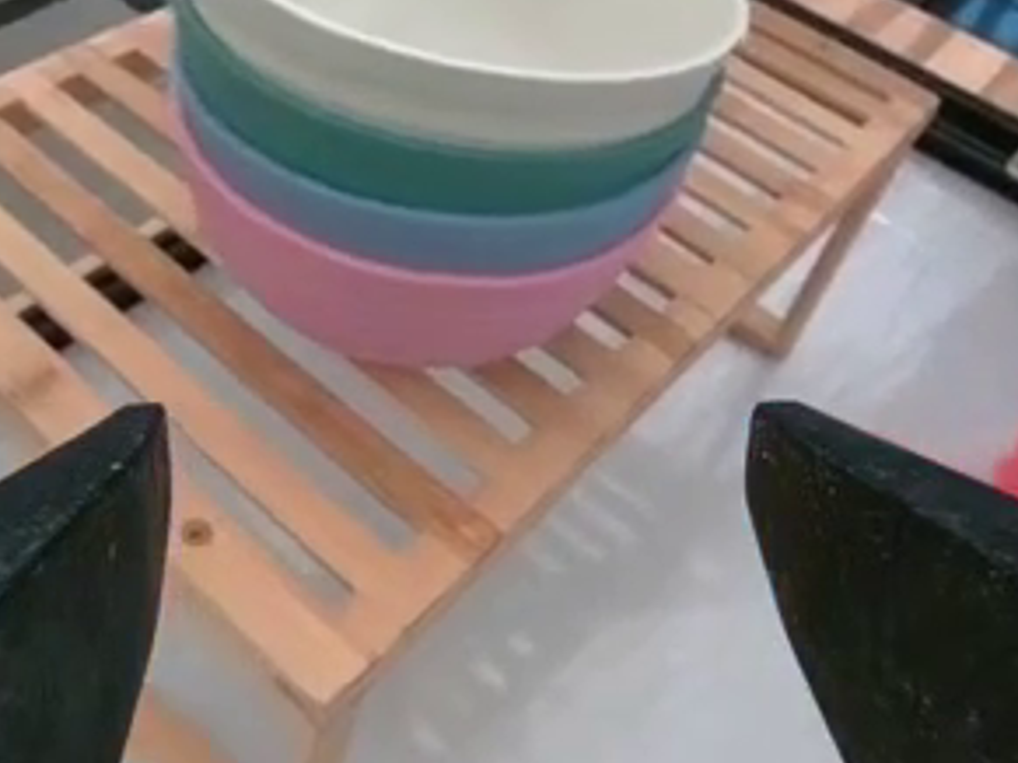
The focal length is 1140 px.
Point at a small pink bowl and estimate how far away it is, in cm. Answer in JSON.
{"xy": [393, 316], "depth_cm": 29.6}
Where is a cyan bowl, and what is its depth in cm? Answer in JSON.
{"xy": [439, 176], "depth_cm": 25.8}
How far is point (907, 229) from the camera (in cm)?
72.7
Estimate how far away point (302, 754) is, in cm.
29.5
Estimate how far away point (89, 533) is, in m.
0.08
